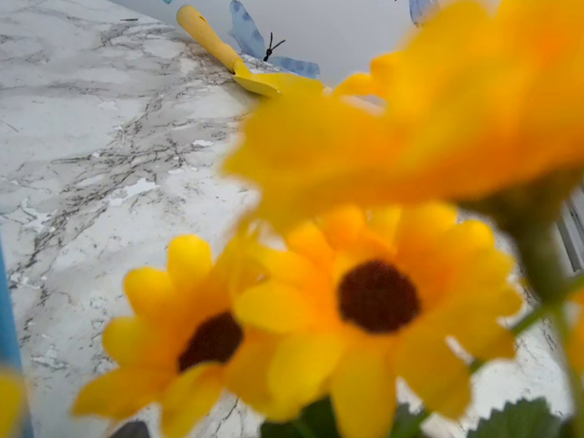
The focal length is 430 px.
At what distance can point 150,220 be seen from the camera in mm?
268

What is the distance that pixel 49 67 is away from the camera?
384 mm

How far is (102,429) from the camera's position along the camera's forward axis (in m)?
0.175

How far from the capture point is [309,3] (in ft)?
1.793

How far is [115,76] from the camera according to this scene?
0.399 m

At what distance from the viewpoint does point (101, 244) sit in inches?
9.64

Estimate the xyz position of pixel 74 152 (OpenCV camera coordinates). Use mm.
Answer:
(-136, -41, 303)

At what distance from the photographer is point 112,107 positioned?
1.169 ft

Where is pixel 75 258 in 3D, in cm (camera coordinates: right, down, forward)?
(-10.3, 1.7, 23.4)

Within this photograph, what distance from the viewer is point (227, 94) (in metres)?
0.427

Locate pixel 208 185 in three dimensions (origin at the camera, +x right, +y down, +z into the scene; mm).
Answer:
(-53, -22, 306)

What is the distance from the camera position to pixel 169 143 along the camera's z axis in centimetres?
33.6
